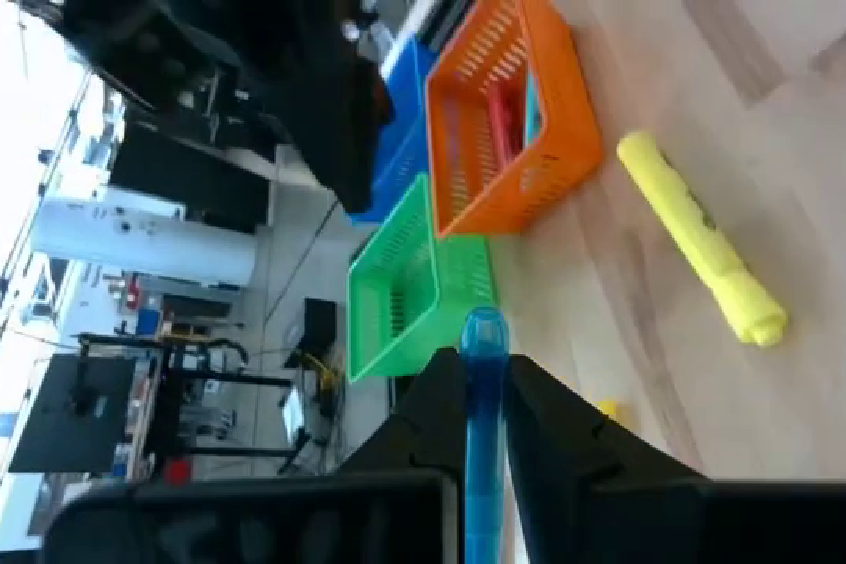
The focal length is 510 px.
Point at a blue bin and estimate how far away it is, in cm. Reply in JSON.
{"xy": [403, 154], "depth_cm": 41.8}
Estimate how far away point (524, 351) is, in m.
0.321
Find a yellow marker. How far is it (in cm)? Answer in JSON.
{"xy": [755, 314], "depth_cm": 18.5}
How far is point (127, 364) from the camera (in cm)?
275.6
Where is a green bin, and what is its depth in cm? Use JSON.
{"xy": [420, 276], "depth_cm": 45.9}
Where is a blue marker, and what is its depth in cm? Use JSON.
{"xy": [488, 334], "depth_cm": 10.0}
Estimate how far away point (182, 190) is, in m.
4.974
